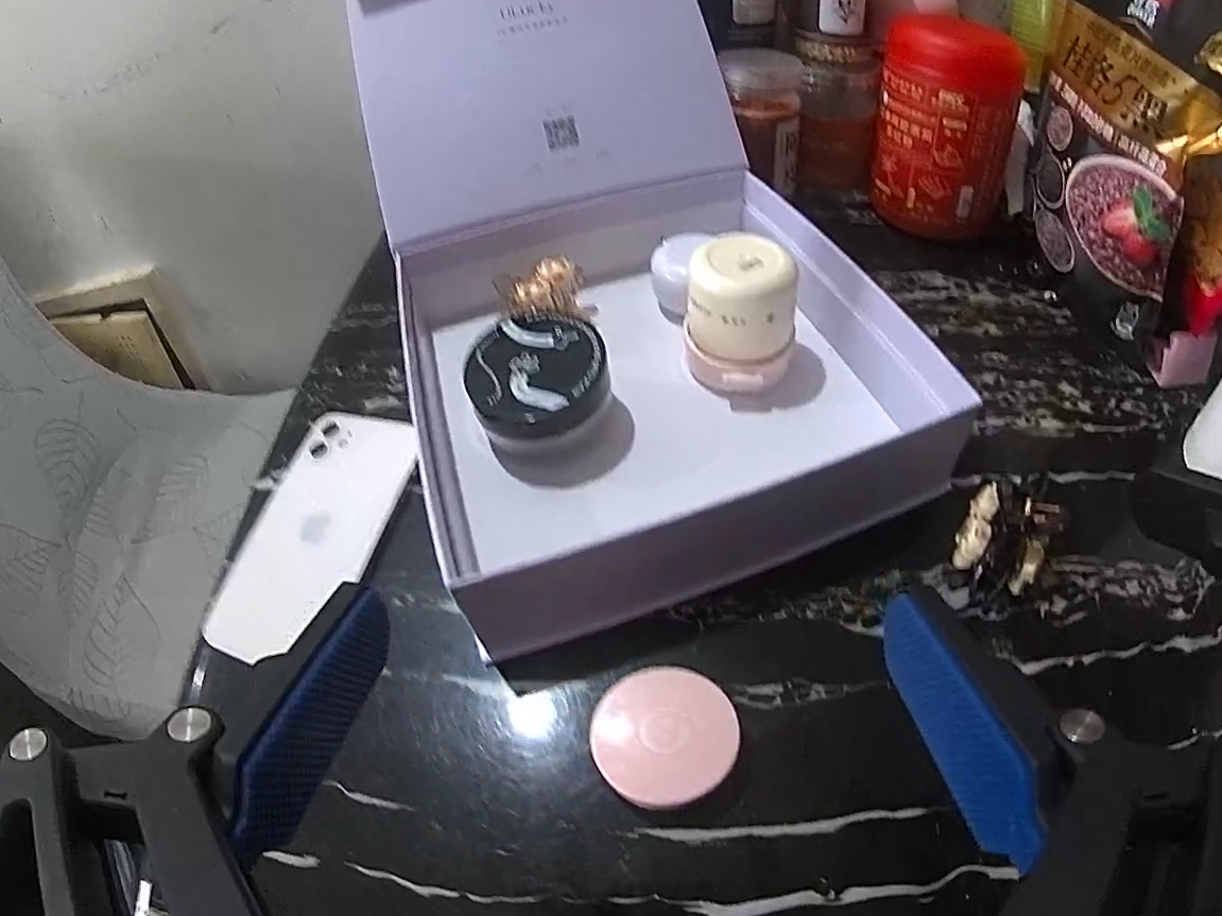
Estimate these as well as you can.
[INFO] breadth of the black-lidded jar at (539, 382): 66 millimetres
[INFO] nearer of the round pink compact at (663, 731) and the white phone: The round pink compact
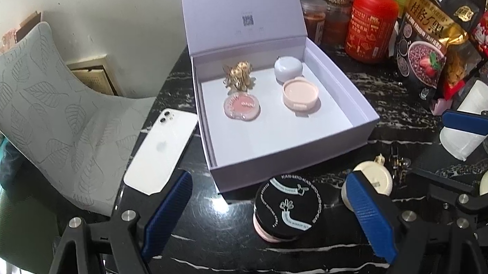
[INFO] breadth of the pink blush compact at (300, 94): 55 millimetres
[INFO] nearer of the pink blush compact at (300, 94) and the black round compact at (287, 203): The black round compact
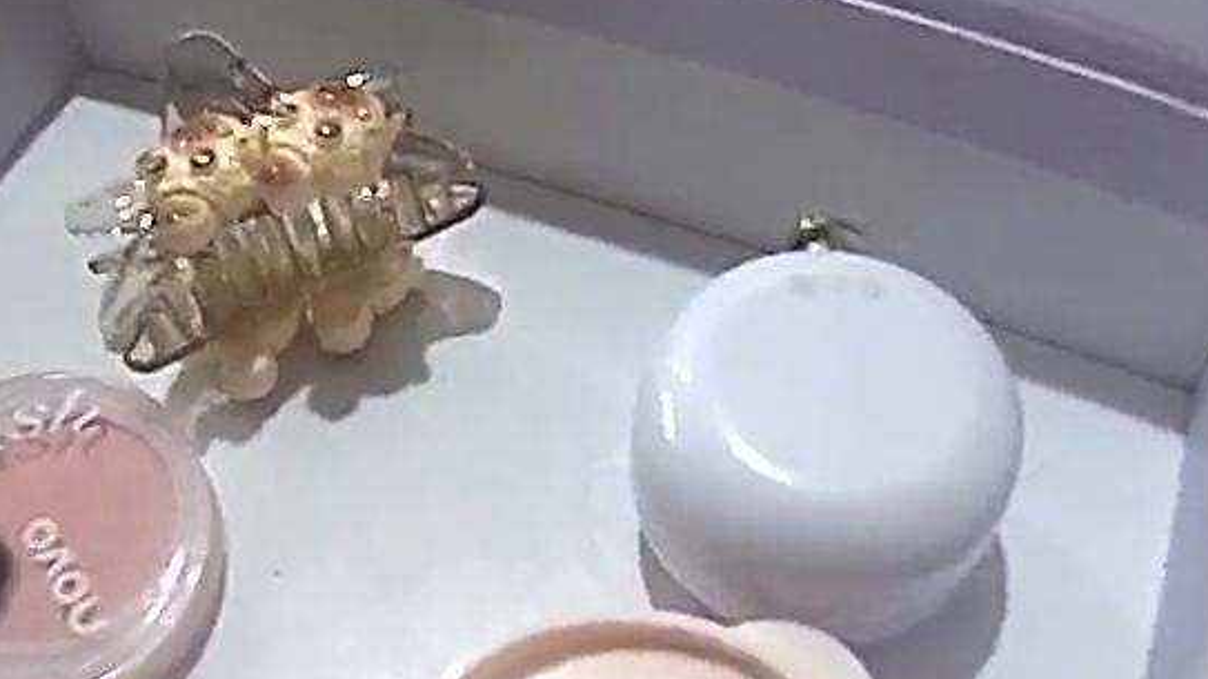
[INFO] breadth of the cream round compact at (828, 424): 48 millimetres
